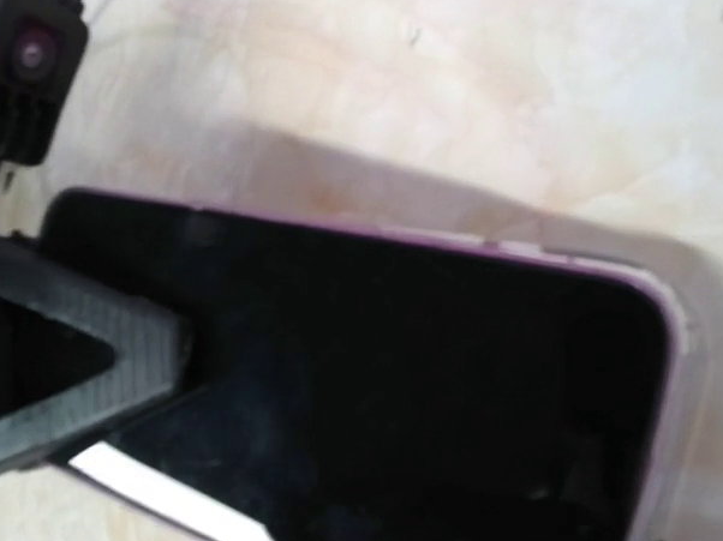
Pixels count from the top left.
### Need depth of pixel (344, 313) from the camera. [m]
0.111

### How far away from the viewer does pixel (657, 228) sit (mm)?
105

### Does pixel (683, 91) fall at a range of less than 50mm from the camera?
No.

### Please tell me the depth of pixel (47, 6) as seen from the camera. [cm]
15.6

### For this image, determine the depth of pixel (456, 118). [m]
0.137

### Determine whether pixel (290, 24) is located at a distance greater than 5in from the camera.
Yes.

